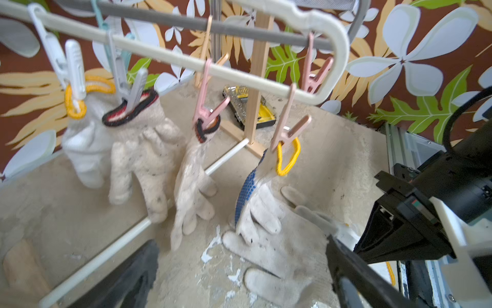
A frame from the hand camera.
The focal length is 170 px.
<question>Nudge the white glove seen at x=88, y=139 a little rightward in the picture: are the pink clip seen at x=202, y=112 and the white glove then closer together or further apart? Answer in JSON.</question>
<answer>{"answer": "closer together"}</answer>
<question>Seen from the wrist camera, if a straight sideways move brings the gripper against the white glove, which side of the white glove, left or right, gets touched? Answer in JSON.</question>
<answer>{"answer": "right"}</answer>
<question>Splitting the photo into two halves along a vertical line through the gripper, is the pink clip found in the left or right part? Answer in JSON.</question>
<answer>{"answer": "left"}</answer>
